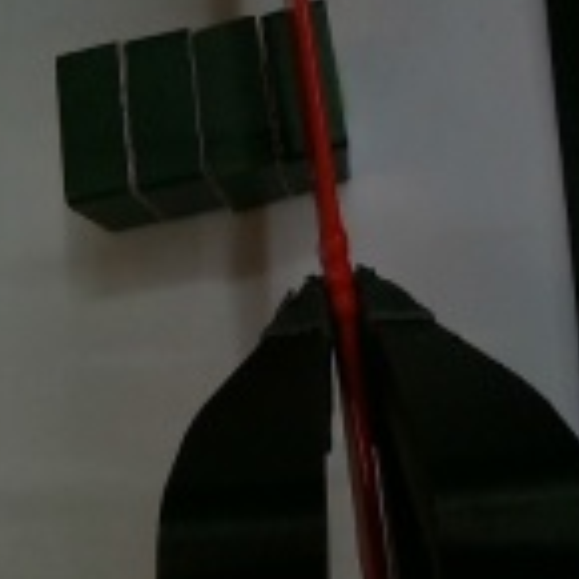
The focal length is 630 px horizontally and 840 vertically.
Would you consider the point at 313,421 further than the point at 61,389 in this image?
No

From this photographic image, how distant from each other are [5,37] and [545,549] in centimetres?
20.4

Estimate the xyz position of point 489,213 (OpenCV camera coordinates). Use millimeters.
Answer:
(63, -18, 193)

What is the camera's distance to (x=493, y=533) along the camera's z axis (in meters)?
0.07

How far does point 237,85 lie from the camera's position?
0.548ft

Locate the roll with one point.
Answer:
(189, 117)

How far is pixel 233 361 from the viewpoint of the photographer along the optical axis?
19.7cm

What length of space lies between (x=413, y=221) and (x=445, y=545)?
0.13 metres

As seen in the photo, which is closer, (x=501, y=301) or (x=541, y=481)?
(x=541, y=481)

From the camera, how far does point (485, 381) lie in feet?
0.30

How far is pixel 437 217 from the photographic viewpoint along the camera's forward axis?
0.19m

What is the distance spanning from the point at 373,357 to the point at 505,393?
0.97 inches

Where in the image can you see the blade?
(297,9)

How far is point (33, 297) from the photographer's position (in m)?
0.20

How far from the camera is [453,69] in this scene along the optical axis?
196 millimetres

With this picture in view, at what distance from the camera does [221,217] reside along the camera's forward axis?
200mm

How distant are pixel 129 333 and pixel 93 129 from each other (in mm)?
53

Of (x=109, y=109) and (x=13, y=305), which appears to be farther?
(x=13, y=305)

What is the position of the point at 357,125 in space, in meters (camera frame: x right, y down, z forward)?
(0.022, -0.039, 0.198)
